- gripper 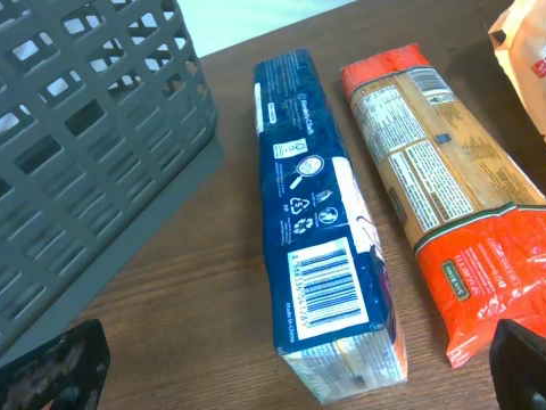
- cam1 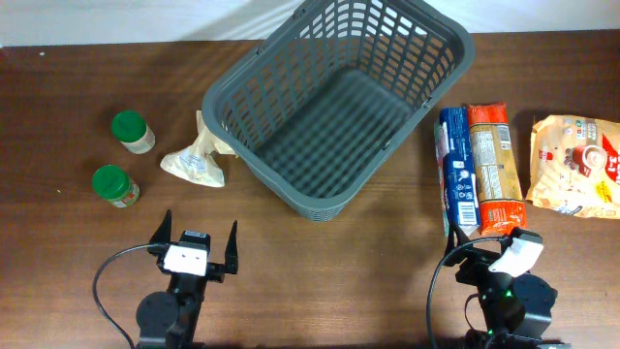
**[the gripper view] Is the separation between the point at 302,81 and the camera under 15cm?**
no

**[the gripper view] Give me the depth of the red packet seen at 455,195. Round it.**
Roughly 22cm.

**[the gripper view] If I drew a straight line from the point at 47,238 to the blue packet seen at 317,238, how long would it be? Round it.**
approx 19cm

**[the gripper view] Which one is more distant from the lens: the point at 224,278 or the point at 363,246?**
The point at 224,278 is the farther one.

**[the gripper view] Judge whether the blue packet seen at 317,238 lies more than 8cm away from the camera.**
yes

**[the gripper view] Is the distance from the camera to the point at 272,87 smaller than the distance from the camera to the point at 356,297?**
no

